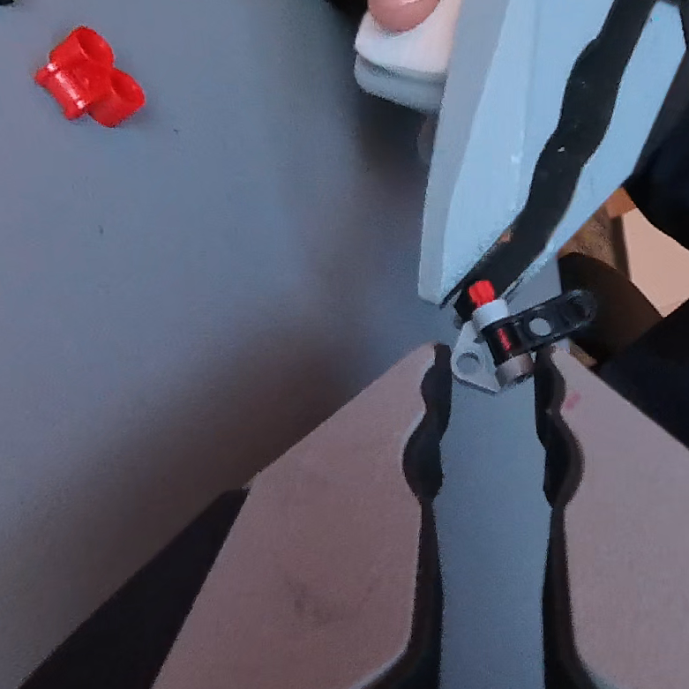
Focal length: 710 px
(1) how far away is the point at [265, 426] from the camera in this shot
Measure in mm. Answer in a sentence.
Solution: In this image, the depth of the point at [265, 426] is roughly 154 mm.
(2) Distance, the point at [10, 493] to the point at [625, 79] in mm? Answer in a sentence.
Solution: In the real scene, the point at [10, 493] and the point at [625, 79] are separated by 150 mm, point to point.
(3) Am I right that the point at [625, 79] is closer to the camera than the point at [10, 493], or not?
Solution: No.
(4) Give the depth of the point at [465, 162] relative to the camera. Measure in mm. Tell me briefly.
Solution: The point at [465, 162] is at a depth of 143 mm.
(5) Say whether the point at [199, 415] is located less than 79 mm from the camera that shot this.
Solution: No.
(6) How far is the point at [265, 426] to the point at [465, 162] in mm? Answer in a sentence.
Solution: The actual distance between the point at [265, 426] and the point at [465, 162] is close to 67 mm.
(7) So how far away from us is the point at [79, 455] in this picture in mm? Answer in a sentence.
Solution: Along the camera's viewing axis, the point at [79, 455] is 123 mm out.
